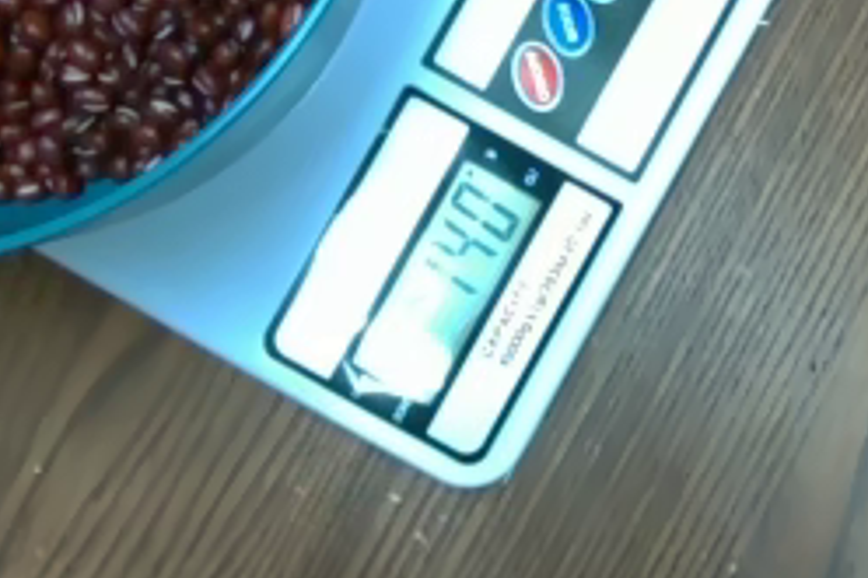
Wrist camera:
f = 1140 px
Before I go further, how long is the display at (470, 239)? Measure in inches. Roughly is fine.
Roughly 2 inches at its longest.

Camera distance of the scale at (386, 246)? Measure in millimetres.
Depth: 254 millimetres.

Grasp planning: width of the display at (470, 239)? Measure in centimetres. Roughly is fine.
roughly 2 centimetres

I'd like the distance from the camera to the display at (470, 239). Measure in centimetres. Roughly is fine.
It's about 25 centimetres away.

